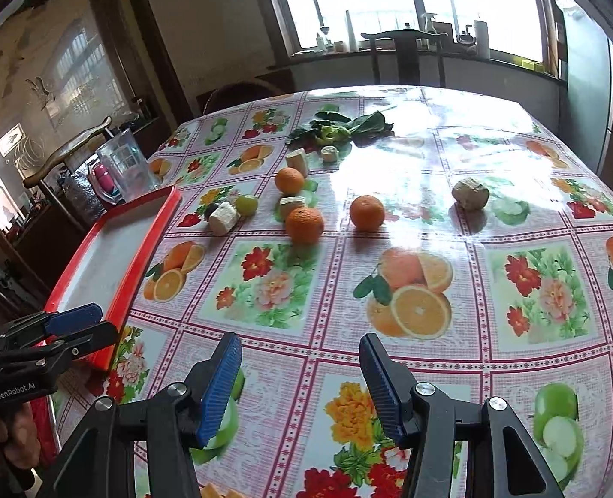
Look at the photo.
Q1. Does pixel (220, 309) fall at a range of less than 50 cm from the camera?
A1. yes

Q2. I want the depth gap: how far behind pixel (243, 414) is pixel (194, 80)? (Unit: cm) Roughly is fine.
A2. Roughly 141 cm.

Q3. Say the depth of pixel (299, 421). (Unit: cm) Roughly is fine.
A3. Roughly 14 cm.

